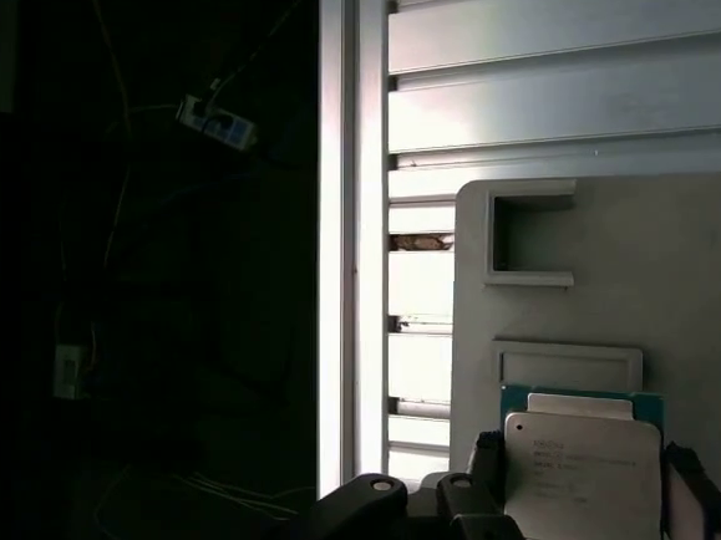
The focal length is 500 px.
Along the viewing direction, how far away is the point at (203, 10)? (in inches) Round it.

About 51 inches.

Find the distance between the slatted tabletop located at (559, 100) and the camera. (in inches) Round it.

About 8 inches.

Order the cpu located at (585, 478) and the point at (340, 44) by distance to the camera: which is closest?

The cpu located at (585, 478).

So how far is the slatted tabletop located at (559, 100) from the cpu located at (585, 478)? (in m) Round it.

About 0.15 metres.

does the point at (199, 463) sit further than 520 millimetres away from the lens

Yes.

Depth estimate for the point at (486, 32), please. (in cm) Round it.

About 22 centimetres.

